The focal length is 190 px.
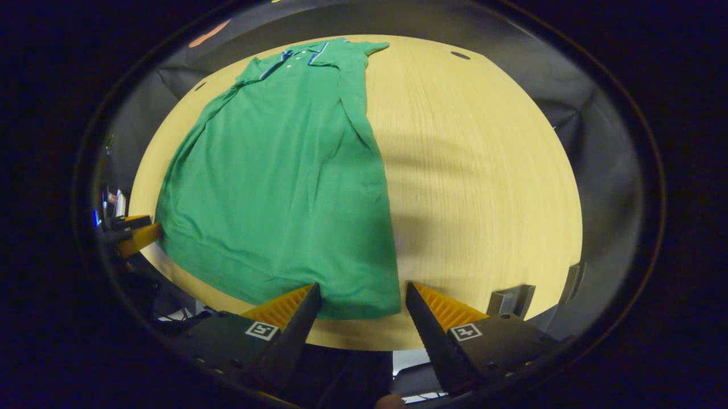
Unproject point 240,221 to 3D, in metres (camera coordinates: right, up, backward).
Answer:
(-0.122, -0.014, -0.148)

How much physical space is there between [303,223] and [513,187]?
0.720 feet

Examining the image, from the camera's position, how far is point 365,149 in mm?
163

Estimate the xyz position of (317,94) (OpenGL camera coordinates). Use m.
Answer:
(-0.061, 0.168, -0.185)

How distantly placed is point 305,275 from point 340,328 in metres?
0.07

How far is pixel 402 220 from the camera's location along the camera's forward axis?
150mm

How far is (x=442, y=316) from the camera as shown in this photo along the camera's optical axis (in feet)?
0.28

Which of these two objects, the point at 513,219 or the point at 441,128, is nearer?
the point at 513,219

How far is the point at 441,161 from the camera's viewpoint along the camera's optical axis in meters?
0.16

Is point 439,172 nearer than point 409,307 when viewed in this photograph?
No

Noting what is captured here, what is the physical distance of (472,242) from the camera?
142 mm

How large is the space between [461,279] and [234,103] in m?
0.41

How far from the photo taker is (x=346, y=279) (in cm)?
13.9

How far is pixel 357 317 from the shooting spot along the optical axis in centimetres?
13.5

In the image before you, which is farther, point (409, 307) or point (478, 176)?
point (478, 176)

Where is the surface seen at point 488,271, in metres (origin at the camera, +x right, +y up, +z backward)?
(0.117, -0.067, -0.135)

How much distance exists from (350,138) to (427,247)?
135mm

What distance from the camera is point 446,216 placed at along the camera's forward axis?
0.15m

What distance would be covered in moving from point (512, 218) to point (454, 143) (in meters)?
0.11

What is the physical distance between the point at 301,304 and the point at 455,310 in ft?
0.34

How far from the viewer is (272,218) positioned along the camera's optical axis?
150 millimetres
